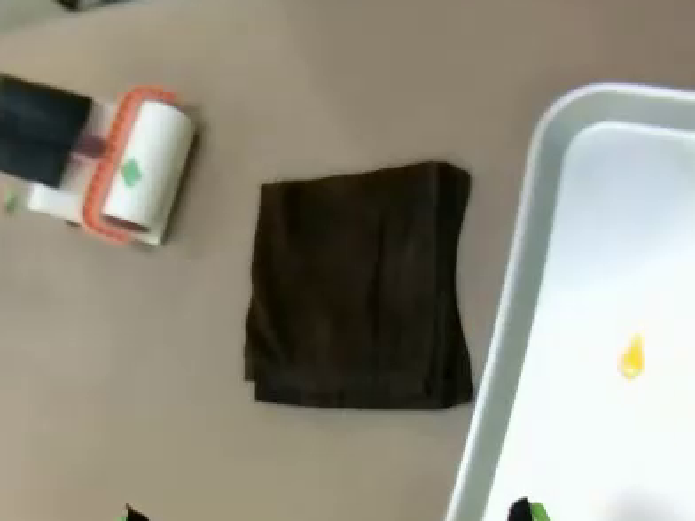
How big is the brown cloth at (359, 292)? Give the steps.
Actual size ≈ 16.2 cm
Opposite edges: (359, 174), (359, 406)
Size in pixels = 406 - 174 = 232 px
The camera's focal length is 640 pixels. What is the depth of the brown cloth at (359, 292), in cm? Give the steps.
Distance from the camera = focal length · actual size / size in pixels = 640 · 16.2 / 232 = 44.7 cm
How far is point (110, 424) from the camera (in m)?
0.54
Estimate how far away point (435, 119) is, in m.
0.43
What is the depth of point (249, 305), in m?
0.48
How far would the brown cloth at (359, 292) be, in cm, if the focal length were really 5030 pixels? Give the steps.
Distance from the camera = focal length · actual size / size in pixels = 5030 · 16.2 / 232 = 351.2 cm
